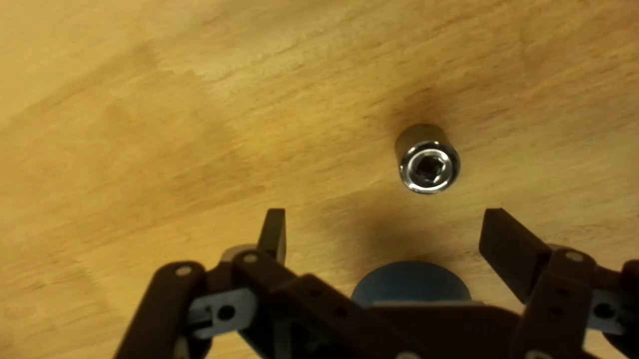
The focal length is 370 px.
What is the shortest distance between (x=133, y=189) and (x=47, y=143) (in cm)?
5.6

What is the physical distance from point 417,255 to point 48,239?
24.7cm

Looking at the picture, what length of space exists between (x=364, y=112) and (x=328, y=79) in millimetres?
25

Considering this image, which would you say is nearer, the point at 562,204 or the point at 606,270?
the point at 606,270

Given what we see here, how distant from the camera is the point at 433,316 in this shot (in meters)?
0.09

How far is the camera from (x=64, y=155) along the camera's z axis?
8.69 inches

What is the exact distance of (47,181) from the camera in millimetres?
231

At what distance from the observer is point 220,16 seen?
176 millimetres

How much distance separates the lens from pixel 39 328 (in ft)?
0.96

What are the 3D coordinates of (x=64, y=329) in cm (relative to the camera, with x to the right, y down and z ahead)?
(-20.2, 11.7, 28.9)

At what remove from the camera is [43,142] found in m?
0.22

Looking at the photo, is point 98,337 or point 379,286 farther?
point 98,337

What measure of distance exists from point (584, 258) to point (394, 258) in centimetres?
11.5

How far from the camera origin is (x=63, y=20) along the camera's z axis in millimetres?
186

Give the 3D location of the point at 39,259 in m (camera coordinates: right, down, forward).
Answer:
(-0.199, 0.055, 0.260)

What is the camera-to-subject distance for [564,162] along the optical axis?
18.4cm

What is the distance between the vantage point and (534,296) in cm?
9.0

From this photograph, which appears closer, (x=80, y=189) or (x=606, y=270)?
(x=606, y=270)

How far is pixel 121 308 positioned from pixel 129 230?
2.92 inches

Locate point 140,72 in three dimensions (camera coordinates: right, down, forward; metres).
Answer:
(-0.095, -0.057, 0.193)

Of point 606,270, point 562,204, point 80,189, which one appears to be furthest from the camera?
point 80,189

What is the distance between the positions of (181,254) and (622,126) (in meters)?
0.25

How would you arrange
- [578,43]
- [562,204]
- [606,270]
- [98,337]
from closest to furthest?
[606,270], [578,43], [562,204], [98,337]
